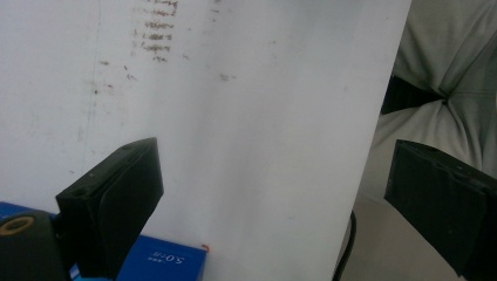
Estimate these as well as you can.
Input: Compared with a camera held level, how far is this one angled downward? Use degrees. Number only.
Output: 82
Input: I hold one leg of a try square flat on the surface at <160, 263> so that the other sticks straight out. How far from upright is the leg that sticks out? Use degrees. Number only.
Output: 87
